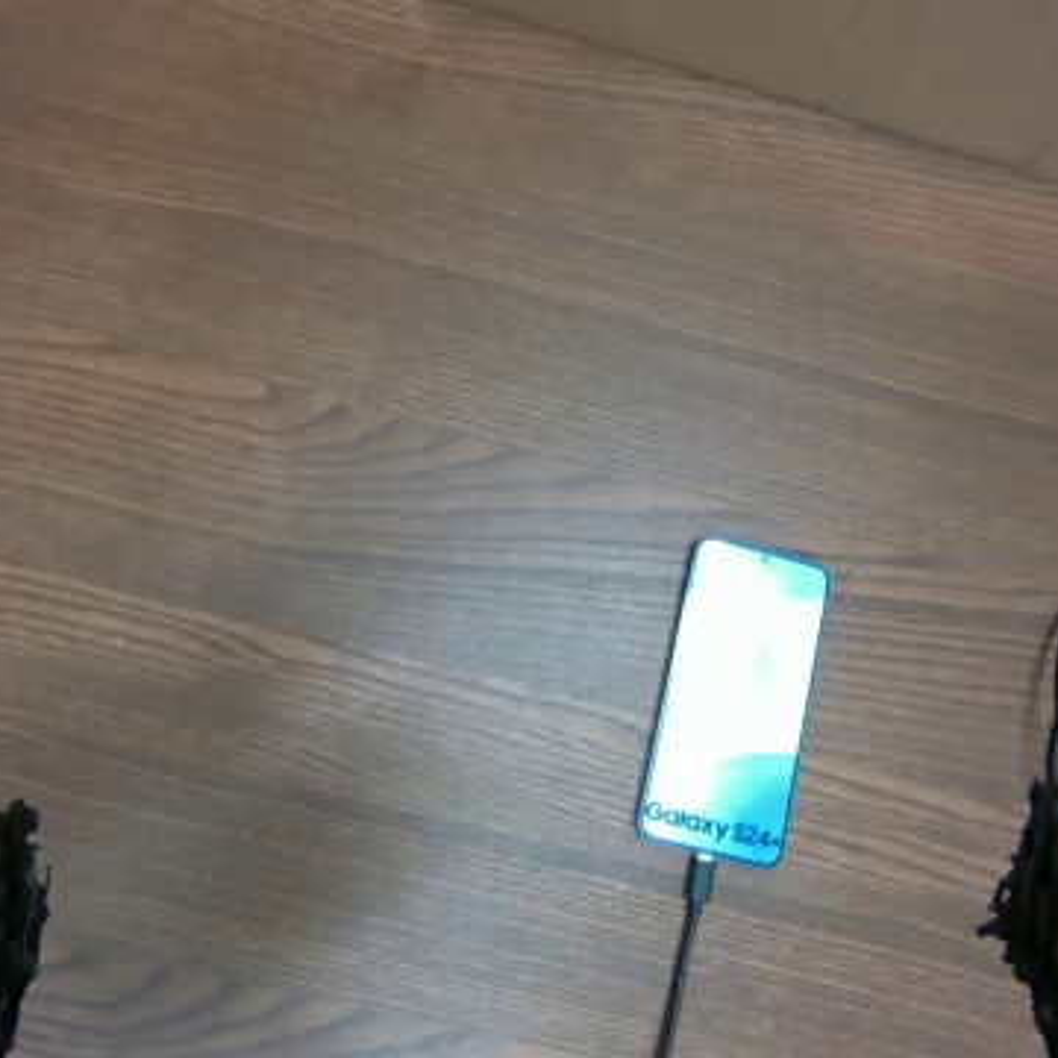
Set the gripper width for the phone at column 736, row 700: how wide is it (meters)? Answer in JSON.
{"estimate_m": 0.075}
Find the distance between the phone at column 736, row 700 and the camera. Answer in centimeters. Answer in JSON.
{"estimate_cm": 48.9}
